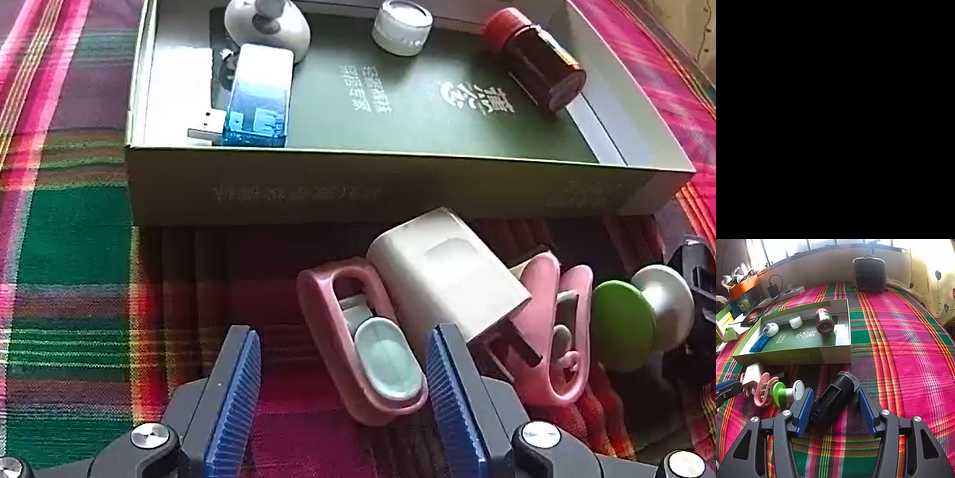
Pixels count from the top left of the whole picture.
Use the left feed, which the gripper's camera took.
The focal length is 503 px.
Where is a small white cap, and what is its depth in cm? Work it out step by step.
Pixel: (403, 26)
Edge pixels: (375, 17), (427, 38)
Size in the image = √((427 - 375)² + (38 - 17)²) = 56 px
True size ≈ 2.8 cm
Depth = focal length × true size / size in the image = 503 × 2.8 / 56 = 25.1 cm
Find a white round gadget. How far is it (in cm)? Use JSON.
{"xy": [268, 22], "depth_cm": 20.0}
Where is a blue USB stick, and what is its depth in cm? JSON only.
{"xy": [260, 99], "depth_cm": 17.4}
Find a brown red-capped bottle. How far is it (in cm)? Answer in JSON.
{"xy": [537, 59], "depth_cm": 23.1}
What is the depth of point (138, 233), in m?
0.151
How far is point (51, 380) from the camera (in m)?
0.116
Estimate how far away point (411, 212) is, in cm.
17.1
